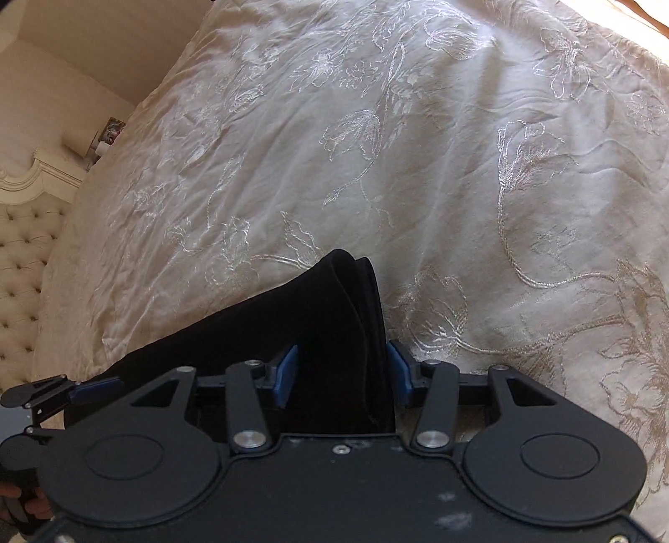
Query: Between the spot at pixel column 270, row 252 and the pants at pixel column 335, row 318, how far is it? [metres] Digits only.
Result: 0.087
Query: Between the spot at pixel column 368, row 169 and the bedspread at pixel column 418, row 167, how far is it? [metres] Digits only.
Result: 0.035
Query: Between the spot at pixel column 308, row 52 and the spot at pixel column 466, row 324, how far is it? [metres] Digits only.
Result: 0.336
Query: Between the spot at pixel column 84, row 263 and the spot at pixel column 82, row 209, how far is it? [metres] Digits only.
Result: 0.537
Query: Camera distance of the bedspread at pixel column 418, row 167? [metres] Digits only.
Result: 0.147
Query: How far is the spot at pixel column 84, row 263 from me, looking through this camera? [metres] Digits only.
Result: 0.721
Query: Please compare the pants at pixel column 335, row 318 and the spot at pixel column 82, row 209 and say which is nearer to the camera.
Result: pants at pixel column 335, row 318
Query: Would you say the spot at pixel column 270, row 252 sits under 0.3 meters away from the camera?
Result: Yes.
